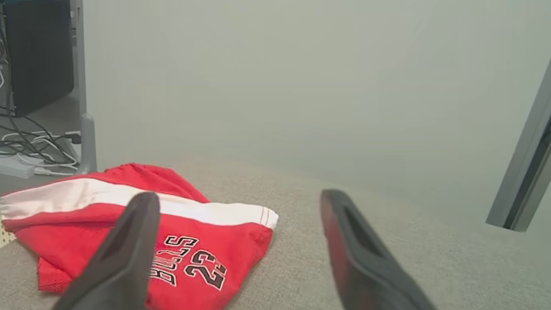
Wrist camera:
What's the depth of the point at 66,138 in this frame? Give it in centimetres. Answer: approx. 143.9 centimetres
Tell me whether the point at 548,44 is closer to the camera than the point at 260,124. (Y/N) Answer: Y
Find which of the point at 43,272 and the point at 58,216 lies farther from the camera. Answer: the point at 58,216
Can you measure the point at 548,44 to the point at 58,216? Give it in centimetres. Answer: approx. 73.7 centimetres
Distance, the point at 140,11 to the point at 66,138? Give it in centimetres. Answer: approx. 75.7 centimetres
